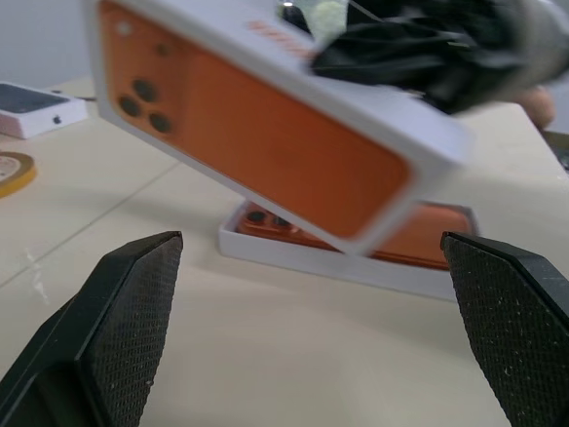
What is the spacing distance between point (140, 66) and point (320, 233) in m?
0.117

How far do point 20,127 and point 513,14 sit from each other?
49.6cm

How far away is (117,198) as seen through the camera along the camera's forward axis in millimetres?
328

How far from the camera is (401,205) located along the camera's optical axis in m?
0.170

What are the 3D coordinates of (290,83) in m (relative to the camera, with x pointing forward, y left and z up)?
(0.151, -0.003, 0.051)

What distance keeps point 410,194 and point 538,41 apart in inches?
4.04

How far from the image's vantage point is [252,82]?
0.156 metres

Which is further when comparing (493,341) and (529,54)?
(529,54)

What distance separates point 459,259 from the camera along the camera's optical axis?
93 mm

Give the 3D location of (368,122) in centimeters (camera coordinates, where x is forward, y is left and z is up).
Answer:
(14.9, -3.3, 3.6)

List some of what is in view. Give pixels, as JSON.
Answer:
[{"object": "tray", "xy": [345, 263]}, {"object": "lid", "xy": [256, 120]}]

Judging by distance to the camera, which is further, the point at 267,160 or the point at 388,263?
the point at 388,263

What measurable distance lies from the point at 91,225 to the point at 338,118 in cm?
22.4

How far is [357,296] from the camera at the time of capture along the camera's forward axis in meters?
0.232

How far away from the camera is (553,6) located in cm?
19.0

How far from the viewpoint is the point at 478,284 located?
0.279 feet

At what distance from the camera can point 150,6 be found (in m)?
0.150

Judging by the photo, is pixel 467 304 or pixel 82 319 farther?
pixel 467 304
